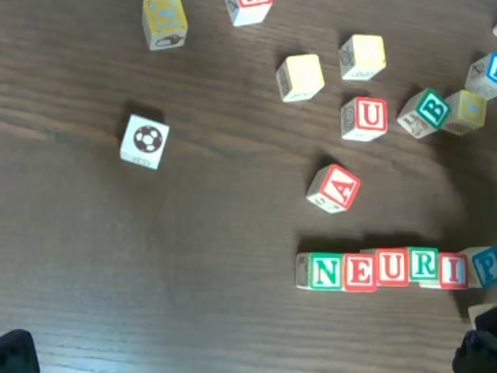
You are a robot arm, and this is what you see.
Q1. If you trim the photo inward from its left edge, which gets cut off first, the patterned cube at (x=366, y=110) or the yellow-faced cube at (x=164, y=21)?
A1. the yellow-faced cube

Q2. If the frame were rotated by one half-turn, where would the yellow-faced cube at (x=164, y=21) sit relative to the patterned cube at (x=366, y=110), left or right?
A2. right

